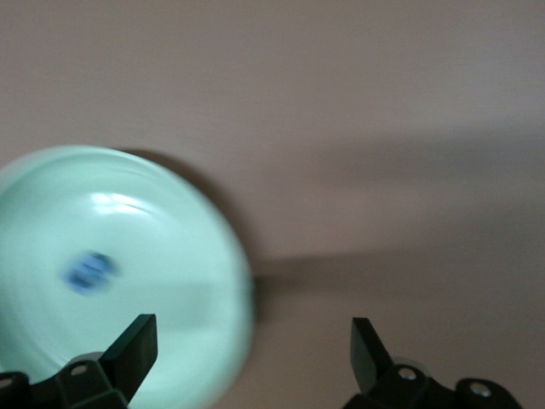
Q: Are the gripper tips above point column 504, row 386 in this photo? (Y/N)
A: Y.
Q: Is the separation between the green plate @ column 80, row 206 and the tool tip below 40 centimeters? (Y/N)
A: Y.
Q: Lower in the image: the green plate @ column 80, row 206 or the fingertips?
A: The fingertips.
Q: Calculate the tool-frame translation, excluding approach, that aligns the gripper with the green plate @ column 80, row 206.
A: Left: 12.6 centimeters, up: 5.7 centimeters.
